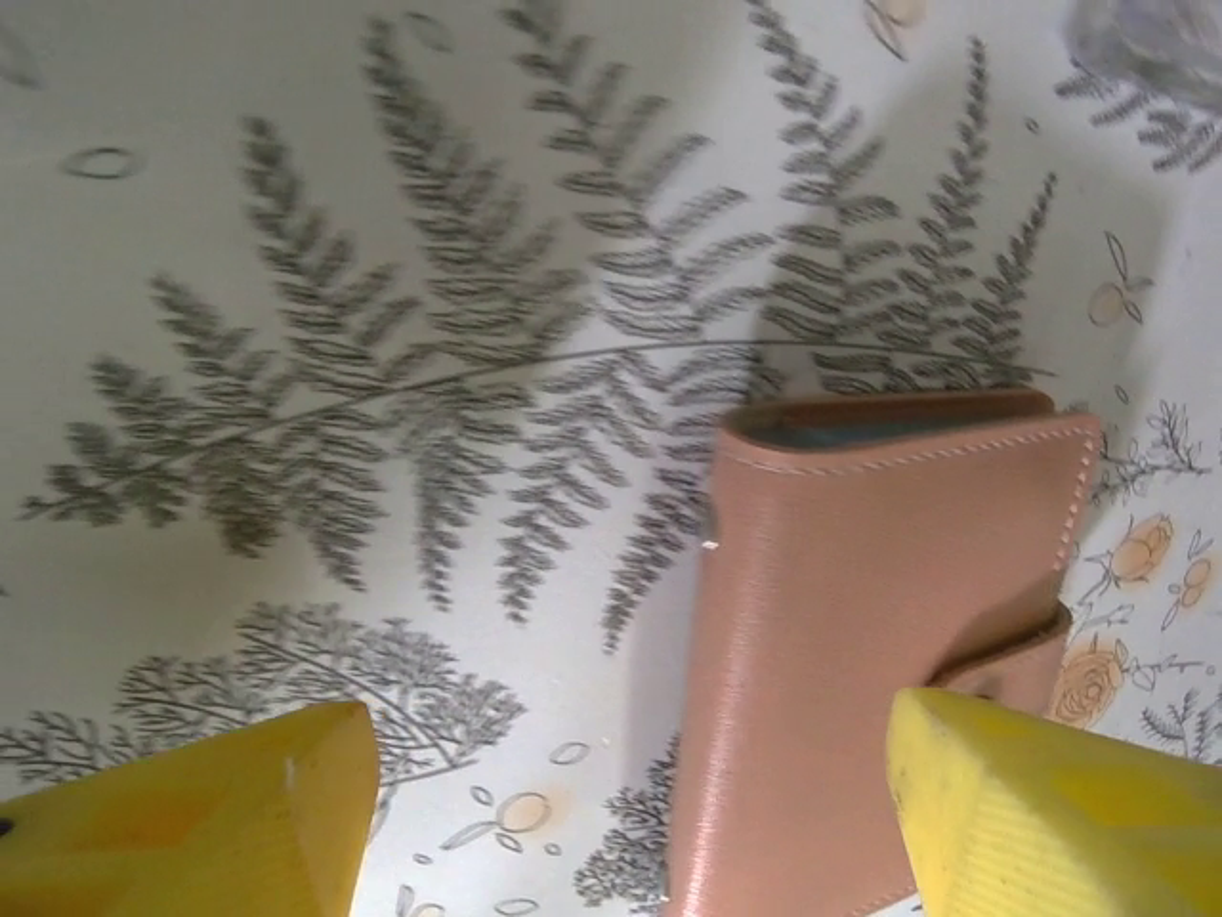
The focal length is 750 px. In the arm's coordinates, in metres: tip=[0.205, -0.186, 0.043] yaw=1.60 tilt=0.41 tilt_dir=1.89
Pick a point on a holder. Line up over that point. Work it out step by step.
Holder: at (869, 631)
Going straight down, the gripper lands at: (557, 615)
Gap right in the image ~ 0.044 m
Gap up in the image ~ -0.001 m
Image right, in the arm's axes = (cos(yaw), sin(yaw)) = (cos(1.60), sin(1.60)) = (-0.029, 1.000)
Image up, in the arm's axes = (-sin(yaw), cos(yaw)) = (-1.000, -0.029)
Move = gap right * image right + gap up * image up = 0.044 * (-0.029, 1.000) + (-0.001) * (-1.000, -0.029) = (0.000, 0.044) m
Target = tip + move = (0.205, -0.186) + (0.000, 0.044) = (0.205, -0.142) m
Distance to move = sqrt(0.000**2 + 0.044**2) = 0.044 m
Lined up before moving (within 0.02 m)? 0.044 >= 0.02, so no
